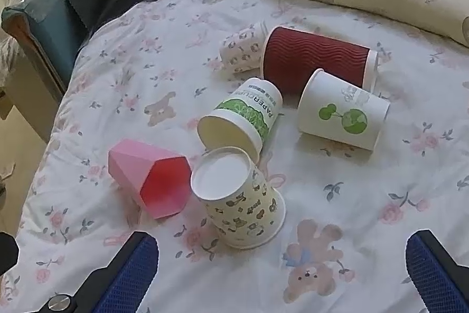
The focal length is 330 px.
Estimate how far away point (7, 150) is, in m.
1.37
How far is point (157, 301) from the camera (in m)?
0.25
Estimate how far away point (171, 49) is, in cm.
56.2
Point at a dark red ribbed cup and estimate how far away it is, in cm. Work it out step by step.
Pixel: (319, 60)
Endpoints: (263, 57), (363, 78)
Size in the image = √((363 − 263)² + (78 − 57)²) = 102 px
Real size ≈ 11.8 cm
Distance from the camera = focal length × real size / size in the image = 330 × 11.8 / 102 = 38.2 cm
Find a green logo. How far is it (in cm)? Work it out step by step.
Pixel: (347, 118)
Endpoints: (318, 113), (367, 124)
Size in the image = √((367 − 318)² + (124 − 113)²) = 50 px
Real size ≈ 4.8 cm
Distance from the camera = focal length × real size / size in the image = 330 × 4.8 / 50 = 31.7 cm
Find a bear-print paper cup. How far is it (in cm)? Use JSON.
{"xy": [242, 202], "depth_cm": 24.8}
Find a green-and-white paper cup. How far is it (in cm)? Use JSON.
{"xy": [242, 120], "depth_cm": 31.1}
